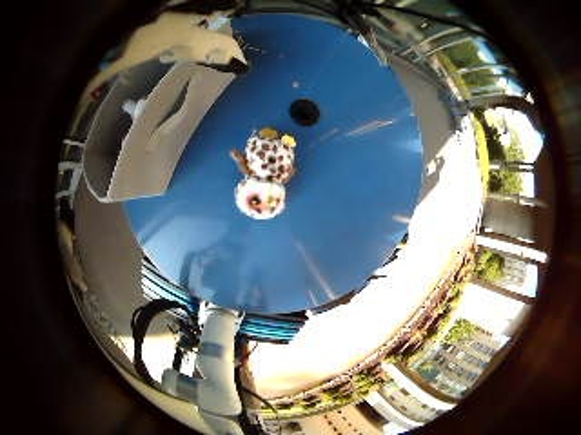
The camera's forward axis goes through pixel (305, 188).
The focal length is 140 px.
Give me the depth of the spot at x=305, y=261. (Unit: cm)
32.4 cm or so.
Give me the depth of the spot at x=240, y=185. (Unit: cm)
21.2 cm or so.
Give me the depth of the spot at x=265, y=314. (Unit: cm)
34.6 cm or so.
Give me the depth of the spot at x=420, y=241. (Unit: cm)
198.2 cm or so.
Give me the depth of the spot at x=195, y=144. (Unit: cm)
22.2 cm or so.
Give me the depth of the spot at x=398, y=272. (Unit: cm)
183.7 cm or so.
